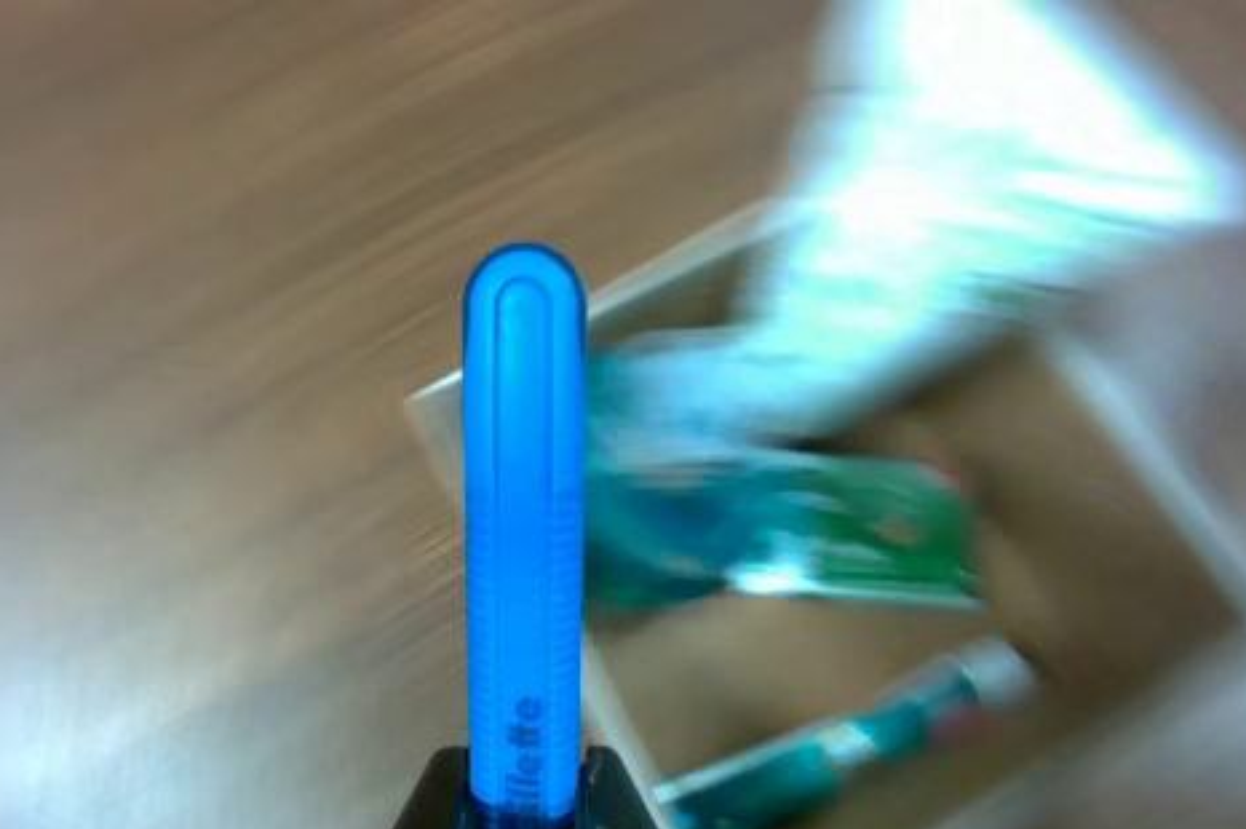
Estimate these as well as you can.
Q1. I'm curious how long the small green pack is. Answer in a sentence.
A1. I'd put the small green pack at 8.4 cm.

